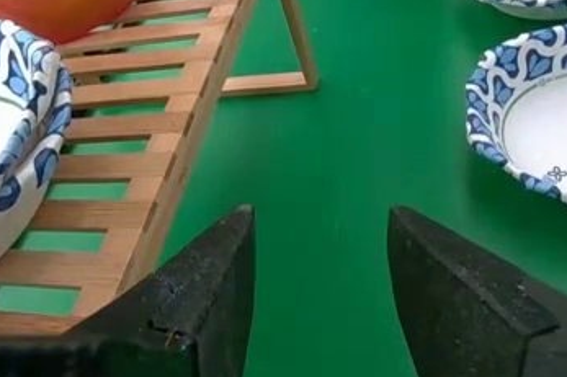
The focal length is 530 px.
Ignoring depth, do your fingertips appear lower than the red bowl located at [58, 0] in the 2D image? Yes
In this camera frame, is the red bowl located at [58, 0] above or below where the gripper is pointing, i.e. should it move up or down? Up
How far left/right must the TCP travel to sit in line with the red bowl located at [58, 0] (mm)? 142 mm left
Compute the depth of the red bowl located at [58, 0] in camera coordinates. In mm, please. 319 mm
